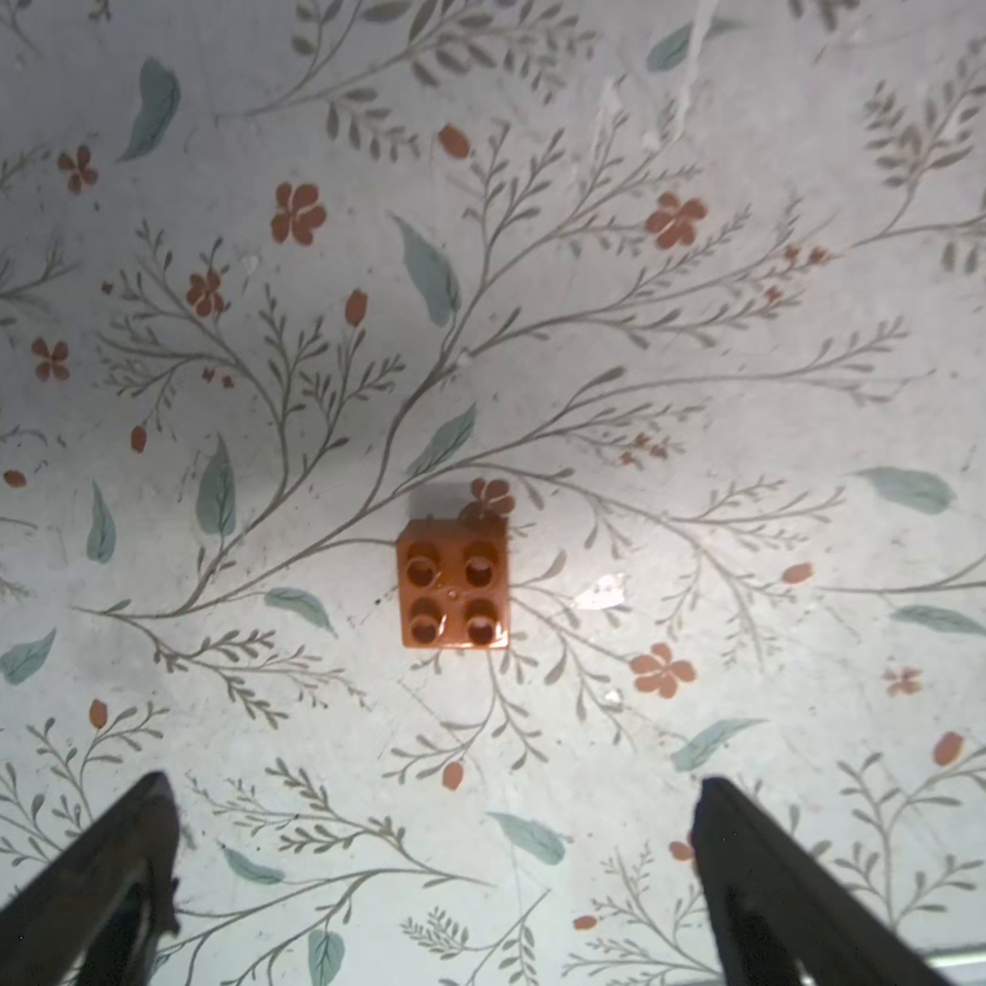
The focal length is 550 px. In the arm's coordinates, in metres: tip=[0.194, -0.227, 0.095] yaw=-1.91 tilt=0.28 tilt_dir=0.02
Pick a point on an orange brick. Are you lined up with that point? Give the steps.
Orange brick: at (455, 586)
Where the gripper would land: (474, 640)
Gap right in the picture: about -0.006 m
Gap up in the picture: about 0.015 m
Picture right, in the arm's axes = (cos(yaw), sin(yaw)) = (cos(-1.91), sin(-1.91)) = (-0.333, -0.943)
Picture up, in the arm's axes = (-sin(yaw), cos(yaw)) = (0.943, -0.333)
Move = gap right * picture right + gap up * picture up = -0.006 * (-0.333, -0.943) + 0.015 * (0.943, -0.333) = (0.016, 0.001) m
Target = tip + move = (0.194, -0.227) + (0.016, 0.001) = (0.210, -0.226) m
Distance to move = sqrt(0.016^2 + 0.001^2) = 0.016 m
Lined up (within 0.02 m)? 0.016 < 0.02, so yes
